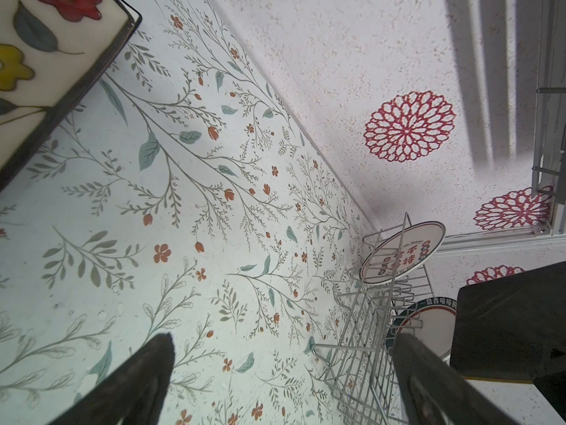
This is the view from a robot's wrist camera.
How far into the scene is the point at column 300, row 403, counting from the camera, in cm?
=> 32.4 centimetres
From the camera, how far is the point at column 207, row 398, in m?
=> 0.228 metres
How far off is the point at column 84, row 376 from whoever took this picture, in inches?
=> 6.5 inches
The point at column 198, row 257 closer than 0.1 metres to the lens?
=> no
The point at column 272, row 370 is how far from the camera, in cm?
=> 29.7 centimetres
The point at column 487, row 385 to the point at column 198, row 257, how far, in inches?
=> 30.2 inches
